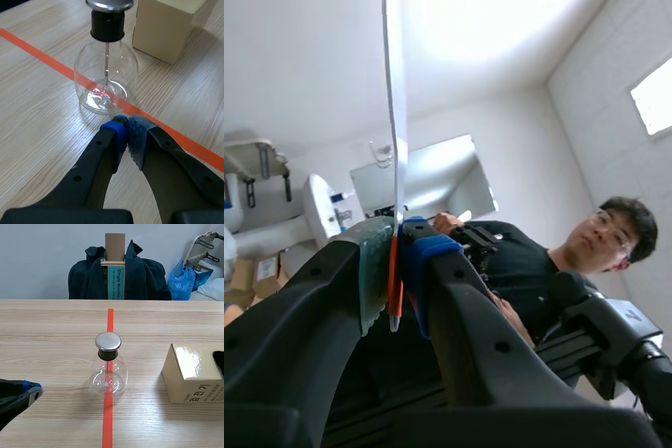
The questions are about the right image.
I need the actual distance from the point at (x=627, y=188) to the point at (x=482, y=206), not the on-screen one.
A: 44 centimetres
B: 95 centimetres
B

dist the point at (x=286, y=116) to the point at (x=655, y=299)?
A: 79 centimetres
B: 136 centimetres
C: 232 centimetres
C

How far is the point at (x=655, y=299) from me, looking through this camera?
A: 113 centimetres
B: 218 centimetres
B

